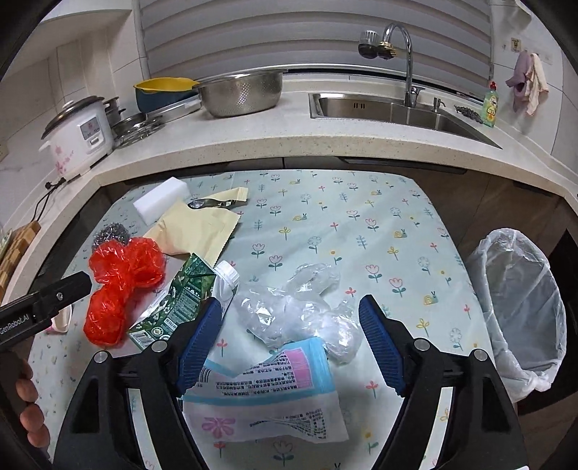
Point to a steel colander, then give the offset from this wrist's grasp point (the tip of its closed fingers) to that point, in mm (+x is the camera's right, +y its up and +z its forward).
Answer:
[242, 93], offset (-119, 406, 329)

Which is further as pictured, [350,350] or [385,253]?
[385,253]

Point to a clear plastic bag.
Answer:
(299, 310)

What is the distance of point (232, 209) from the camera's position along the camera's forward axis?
332mm

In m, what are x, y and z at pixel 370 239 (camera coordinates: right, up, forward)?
(0.098, 0.004, 0.263)

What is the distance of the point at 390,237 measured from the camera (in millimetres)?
263

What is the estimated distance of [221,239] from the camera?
0.266 meters

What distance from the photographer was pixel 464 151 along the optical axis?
1.065 ft

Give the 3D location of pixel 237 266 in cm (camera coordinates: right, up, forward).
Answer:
(-6.0, -2.7, 25.1)

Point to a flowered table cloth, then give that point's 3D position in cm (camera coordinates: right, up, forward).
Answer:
[361,224], at (9.3, 2.4, 28.2)

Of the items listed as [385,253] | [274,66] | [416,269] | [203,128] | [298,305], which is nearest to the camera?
[298,305]

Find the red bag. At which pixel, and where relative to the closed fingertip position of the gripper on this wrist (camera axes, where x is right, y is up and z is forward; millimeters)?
[119, 285], offset (-180, -8, 53)

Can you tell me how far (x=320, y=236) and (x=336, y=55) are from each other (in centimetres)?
85.3

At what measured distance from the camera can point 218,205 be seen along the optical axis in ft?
0.948

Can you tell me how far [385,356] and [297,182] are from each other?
33.1 centimetres

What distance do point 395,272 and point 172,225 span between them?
276 mm

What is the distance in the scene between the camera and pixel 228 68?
70.7cm

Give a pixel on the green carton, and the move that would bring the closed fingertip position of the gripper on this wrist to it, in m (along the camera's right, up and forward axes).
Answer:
(176, 299), offset (-0.114, -0.020, 0.068)

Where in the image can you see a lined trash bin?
(520,303)

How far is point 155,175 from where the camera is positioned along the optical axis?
423mm

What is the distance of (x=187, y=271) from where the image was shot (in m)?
0.198

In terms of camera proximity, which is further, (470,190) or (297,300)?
(470,190)

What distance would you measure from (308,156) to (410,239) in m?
0.229
